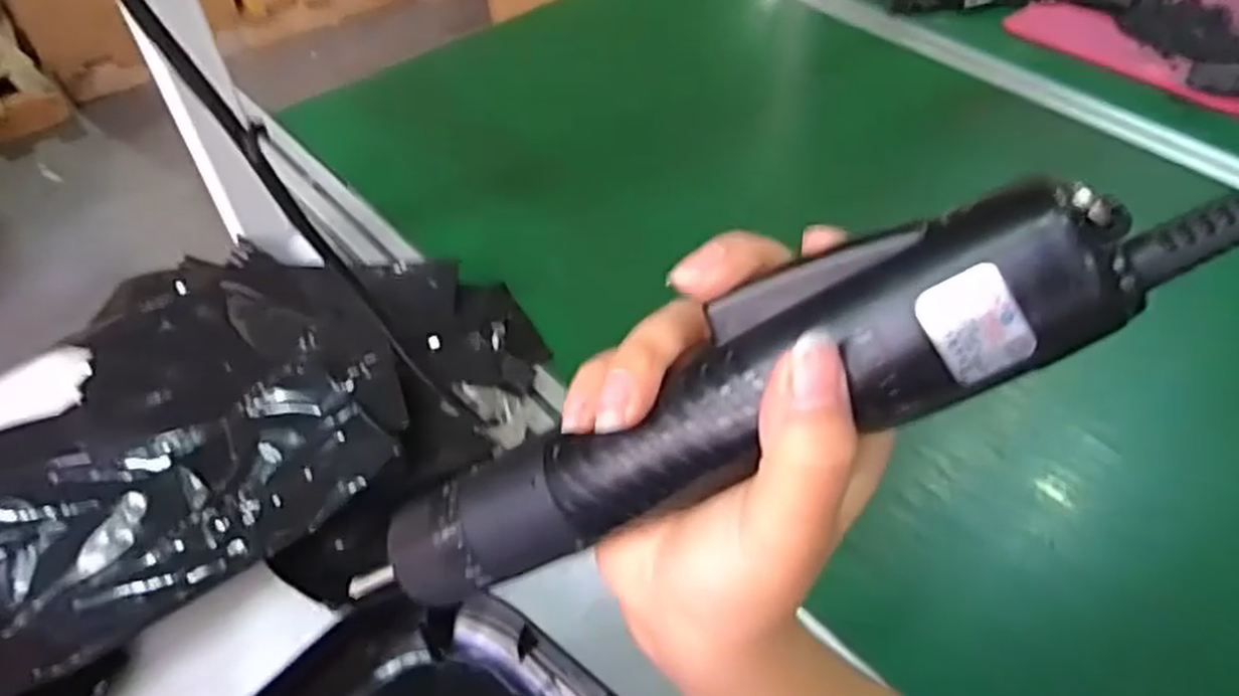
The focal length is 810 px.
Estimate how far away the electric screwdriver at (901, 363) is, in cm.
19.4
